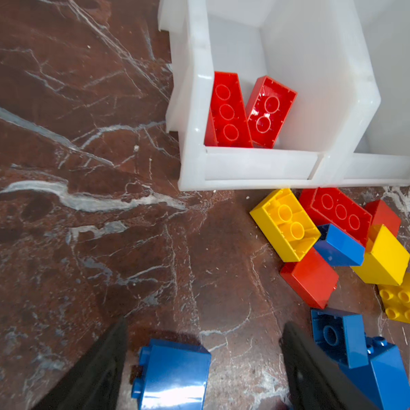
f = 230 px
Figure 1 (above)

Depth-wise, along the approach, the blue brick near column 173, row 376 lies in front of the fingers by 19 mm.
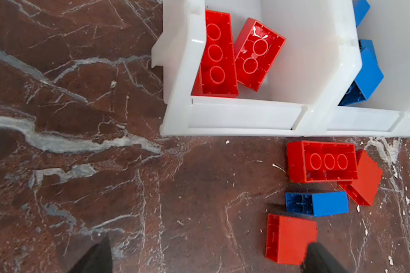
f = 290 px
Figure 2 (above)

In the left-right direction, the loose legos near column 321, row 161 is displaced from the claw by 99 mm to the right.
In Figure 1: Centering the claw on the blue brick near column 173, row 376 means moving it 17 mm to the left and 60 mm down.
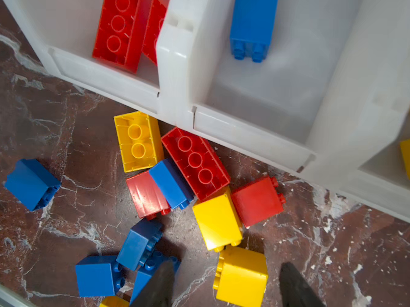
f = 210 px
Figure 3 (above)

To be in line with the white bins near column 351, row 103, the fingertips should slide 82 mm to the right.
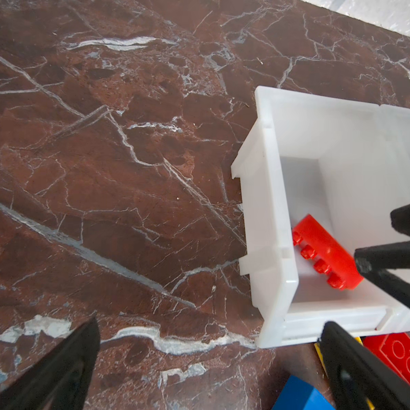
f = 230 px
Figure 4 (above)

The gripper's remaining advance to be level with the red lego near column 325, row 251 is 95 mm.
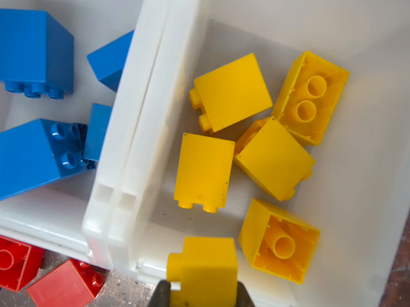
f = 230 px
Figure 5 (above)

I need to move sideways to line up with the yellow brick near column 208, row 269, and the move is 4 mm to the right.
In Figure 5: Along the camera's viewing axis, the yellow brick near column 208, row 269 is 78 mm out.
